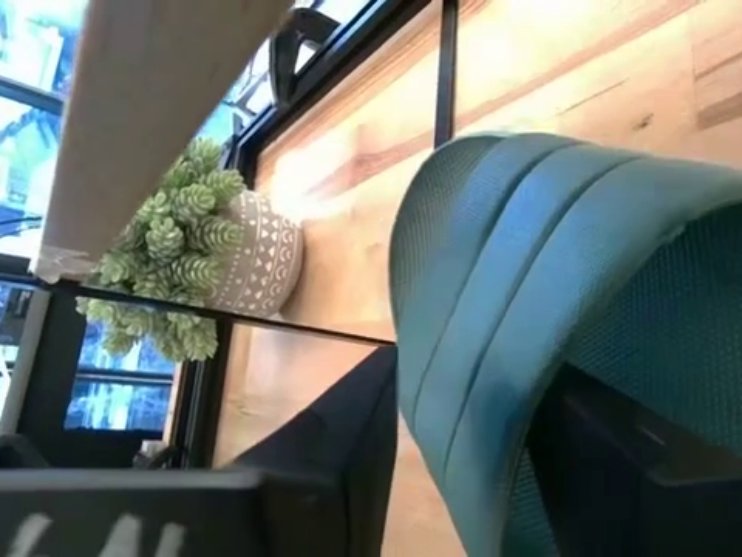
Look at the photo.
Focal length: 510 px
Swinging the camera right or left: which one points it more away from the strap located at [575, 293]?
Left
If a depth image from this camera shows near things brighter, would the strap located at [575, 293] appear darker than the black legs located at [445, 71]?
No
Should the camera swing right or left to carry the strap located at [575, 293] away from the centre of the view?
Left
